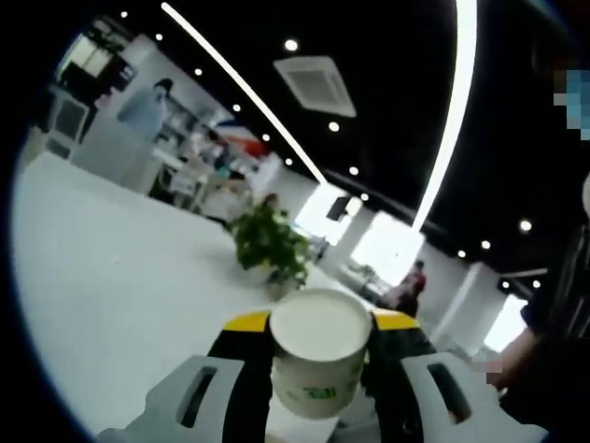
[request] Depth reading at the white paper cup located at (318, 358)? Measure in centimetres. Answer in JSON.
[reply] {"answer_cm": 7.2}
[request] As seen in the photo, which lies farther from the camera: the potted green plant located at (267, 243) or the spot at pixel (478, 268)? Answer in JSON.
[reply] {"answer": "spot at pixel (478, 268)"}
[request] Of the two, the spot at pixel (431, 131) and the spot at pixel (358, 237), which one is farther back? Answer in JSON.
[reply] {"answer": "spot at pixel (358, 237)"}
[request] Tell me: the spot at pixel (157, 303) or the spot at pixel (334, 382), which is nearer the camera? Answer in JSON.
[reply] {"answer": "spot at pixel (334, 382)"}
[request] Distance from camera to the spot at pixel (333, 214) minus distance to the spot at pixel (333, 315): what is it? Measure in centimetres. Answer in JSON.
[reply] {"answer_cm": 214.8}
